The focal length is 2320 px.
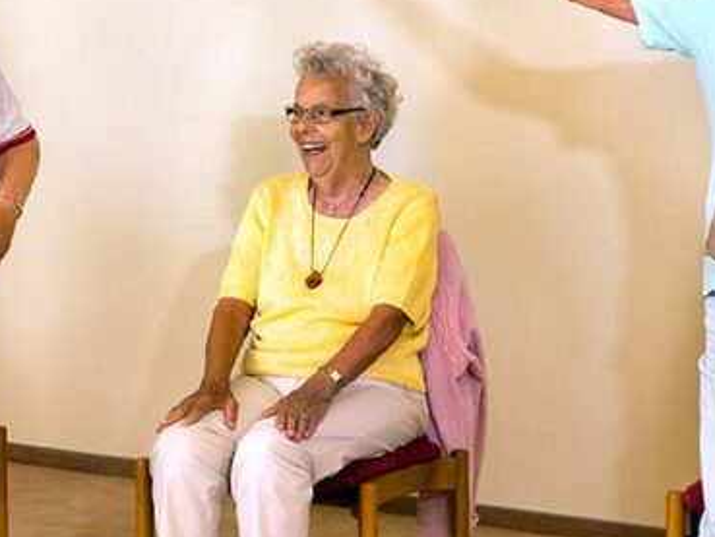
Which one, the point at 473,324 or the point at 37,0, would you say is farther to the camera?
the point at 37,0

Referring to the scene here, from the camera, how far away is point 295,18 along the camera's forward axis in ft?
18.8

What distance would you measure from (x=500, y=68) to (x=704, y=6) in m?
1.81

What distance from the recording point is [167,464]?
4053 mm

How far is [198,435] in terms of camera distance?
4079 millimetres

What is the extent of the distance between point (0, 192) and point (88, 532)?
48.2 inches

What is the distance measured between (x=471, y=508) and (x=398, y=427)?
282 millimetres

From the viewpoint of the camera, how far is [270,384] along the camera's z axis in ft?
14.0

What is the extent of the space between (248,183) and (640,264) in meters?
1.11

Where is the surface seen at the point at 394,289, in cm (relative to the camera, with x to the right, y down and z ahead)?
(7, 4, 422)

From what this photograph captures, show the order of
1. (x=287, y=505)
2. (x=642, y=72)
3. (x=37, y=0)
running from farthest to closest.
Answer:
1. (x=37, y=0)
2. (x=642, y=72)
3. (x=287, y=505)

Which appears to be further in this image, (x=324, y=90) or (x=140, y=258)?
(x=140, y=258)

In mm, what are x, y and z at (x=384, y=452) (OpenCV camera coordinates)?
(48, 328, 4169)

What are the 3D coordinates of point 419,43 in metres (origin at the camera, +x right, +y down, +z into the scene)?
(0.15, -0.53, 5.51)

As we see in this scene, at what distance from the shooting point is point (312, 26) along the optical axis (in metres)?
5.69

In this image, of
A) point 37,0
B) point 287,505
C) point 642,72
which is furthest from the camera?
point 37,0

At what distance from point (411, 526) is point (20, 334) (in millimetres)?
1364

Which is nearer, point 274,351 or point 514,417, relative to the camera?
point 274,351

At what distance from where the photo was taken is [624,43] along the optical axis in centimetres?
521

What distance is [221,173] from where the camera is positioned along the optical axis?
589 centimetres

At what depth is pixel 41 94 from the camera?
6215 millimetres

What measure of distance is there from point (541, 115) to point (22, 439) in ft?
6.23

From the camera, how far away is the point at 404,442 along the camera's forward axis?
166 inches
